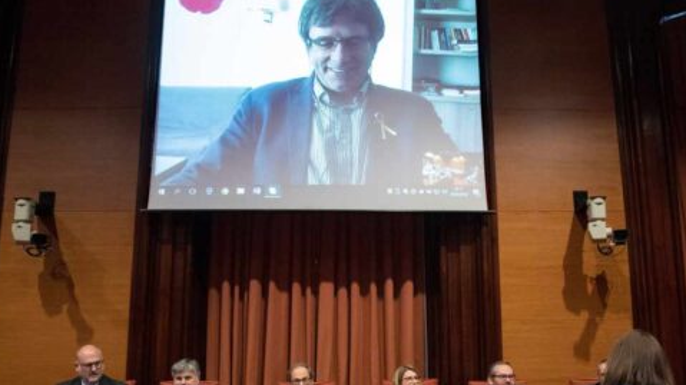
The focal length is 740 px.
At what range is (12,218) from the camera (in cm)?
581

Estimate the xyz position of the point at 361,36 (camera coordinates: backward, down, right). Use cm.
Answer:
(-571, -119, 14)

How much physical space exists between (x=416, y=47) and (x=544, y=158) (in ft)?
4.38

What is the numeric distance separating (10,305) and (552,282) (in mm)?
4071

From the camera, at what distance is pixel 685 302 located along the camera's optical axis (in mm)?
5419

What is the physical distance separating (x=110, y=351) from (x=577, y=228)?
3626 mm

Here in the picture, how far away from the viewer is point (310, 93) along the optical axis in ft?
18.5

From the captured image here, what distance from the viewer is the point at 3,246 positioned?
5.77m

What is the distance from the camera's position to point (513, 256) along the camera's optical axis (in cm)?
560

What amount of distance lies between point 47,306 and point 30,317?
0.47 ft

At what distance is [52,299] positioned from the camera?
564cm

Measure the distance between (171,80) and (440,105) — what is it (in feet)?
6.63

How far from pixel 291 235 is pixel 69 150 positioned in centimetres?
187

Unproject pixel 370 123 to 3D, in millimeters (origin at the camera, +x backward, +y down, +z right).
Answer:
(-5529, -509, 204)

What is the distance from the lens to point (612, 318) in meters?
5.49

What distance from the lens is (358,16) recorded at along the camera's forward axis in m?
5.74

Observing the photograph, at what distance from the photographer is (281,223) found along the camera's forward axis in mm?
5727

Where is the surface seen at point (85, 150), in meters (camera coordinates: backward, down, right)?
(-5.92, -0.32, -2.01)
